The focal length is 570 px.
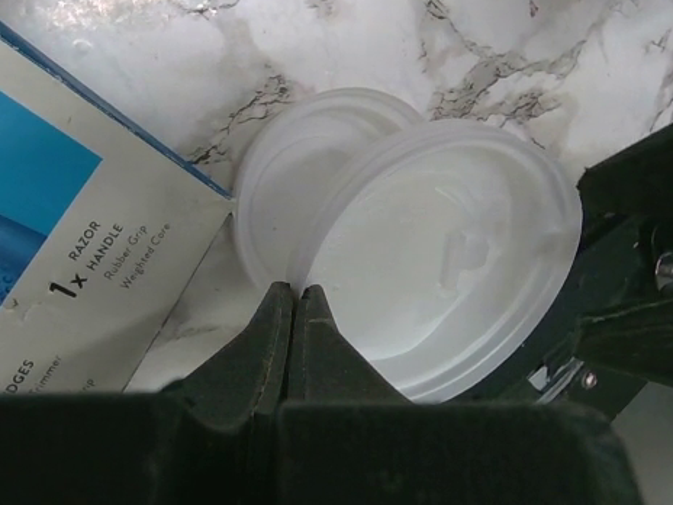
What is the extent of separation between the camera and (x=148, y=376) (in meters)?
0.200

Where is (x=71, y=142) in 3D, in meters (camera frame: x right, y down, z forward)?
(-0.069, -0.029, 0.146)

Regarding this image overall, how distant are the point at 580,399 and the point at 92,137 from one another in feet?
1.051

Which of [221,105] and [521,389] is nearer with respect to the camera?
[221,105]

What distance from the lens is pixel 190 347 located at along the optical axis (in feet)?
0.681

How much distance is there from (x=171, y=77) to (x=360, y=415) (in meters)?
0.179

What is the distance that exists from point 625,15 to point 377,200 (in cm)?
28.0

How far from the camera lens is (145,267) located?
6.39 inches

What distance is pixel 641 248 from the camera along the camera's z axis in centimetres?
37.6

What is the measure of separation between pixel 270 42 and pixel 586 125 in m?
0.207

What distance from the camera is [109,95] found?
179 millimetres

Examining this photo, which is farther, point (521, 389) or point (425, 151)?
point (521, 389)

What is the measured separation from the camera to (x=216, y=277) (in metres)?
0.209

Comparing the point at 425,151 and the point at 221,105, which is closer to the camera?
the point at 425,151

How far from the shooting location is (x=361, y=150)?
0.222m

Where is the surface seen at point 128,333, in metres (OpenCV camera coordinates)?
(-0.060, 0.023, 0.162)

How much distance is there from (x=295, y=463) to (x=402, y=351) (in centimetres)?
14.9

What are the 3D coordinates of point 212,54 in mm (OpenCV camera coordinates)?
(-44, -70, 196)

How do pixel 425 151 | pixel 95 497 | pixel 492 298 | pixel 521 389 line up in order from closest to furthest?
pixel 95 497 → pixel 425 151 → pixel 492 298 → pixel 521 389

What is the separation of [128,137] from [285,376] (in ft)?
0.311

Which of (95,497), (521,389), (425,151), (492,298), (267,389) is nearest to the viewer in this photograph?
(95,497)

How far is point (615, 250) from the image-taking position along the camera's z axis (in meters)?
0.364

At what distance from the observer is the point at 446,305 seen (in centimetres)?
17.9
